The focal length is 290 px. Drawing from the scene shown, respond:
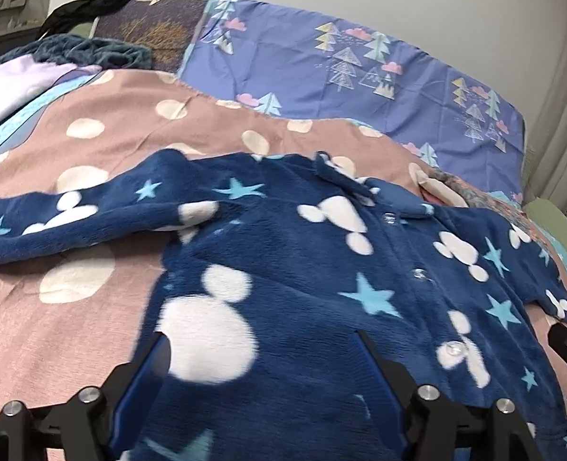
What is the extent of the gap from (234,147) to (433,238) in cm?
39.3

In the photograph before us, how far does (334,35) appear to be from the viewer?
901 millimetres

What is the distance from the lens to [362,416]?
0.476 ft

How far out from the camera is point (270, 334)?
175mm

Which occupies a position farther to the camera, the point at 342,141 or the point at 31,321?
the point at 342,141

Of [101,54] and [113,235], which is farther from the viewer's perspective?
[101,54]

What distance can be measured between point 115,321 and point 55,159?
313mm

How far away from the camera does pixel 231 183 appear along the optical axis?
30.8 cm

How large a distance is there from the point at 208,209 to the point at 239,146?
38.5cm

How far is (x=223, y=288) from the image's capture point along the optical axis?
0.614ft

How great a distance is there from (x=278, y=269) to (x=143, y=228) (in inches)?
4.12

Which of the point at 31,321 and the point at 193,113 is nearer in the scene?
the point at 31,321

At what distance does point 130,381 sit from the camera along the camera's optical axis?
0.242 ft

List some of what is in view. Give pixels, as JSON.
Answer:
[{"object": "pink spotted blanket", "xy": [3, 330]}]

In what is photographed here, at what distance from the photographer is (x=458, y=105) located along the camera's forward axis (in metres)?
0.977

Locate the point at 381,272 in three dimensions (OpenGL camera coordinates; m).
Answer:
(0.091, -0.037, -0.260)

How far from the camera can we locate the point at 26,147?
1.035 ft

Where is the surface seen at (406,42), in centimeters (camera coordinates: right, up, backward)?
(53.2, 80.6, -97.6)
